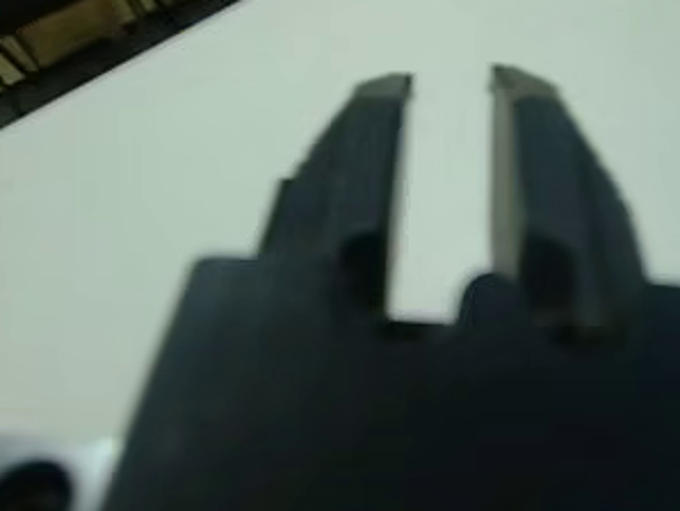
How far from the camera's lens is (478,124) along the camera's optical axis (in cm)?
40.9

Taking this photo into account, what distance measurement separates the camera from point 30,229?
52.0 cm

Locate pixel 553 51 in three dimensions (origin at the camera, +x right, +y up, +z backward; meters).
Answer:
(0.144, 0.137, -0.429)

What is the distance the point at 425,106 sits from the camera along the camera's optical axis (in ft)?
1.453

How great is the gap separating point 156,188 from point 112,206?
3.3 cm

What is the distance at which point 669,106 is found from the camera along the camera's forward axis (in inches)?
13.98

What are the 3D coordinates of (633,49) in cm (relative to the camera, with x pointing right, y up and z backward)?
(18.8, 13.1, -40.0)

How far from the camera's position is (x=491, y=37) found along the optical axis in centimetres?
46.8

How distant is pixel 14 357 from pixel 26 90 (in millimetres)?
2467

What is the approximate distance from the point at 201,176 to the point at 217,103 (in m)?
0.090

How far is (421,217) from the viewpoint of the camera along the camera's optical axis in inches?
14.80

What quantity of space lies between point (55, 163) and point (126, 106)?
7.5 cm

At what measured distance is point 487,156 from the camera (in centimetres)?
38.7

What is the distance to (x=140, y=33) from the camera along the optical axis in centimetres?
262.6

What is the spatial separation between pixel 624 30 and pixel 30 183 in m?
0.462

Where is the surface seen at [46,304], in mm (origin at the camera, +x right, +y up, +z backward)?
(-177, -27, -451)

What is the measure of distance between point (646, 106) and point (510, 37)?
0.436 ft

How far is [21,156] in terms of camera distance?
0.604m
